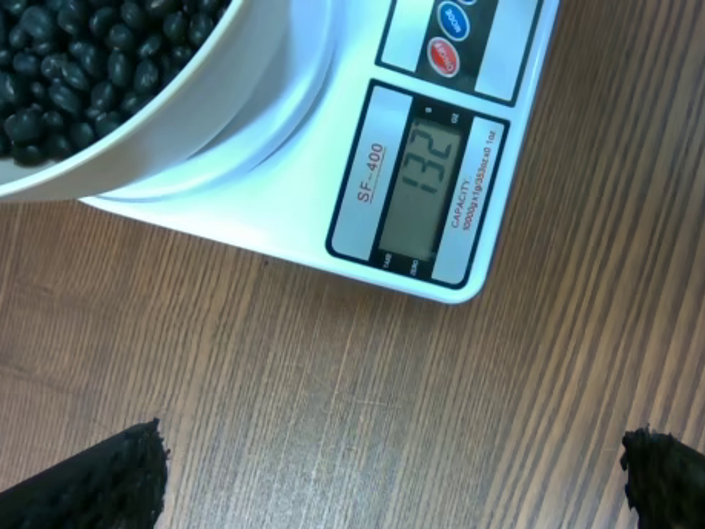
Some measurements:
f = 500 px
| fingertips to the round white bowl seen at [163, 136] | 9 cm |
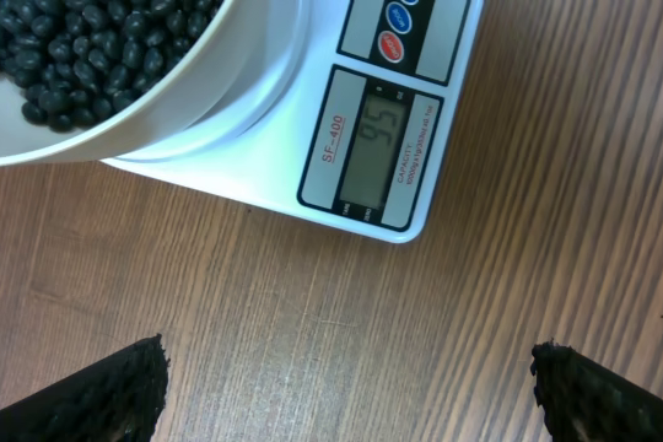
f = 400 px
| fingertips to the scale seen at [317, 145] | 12 cm |
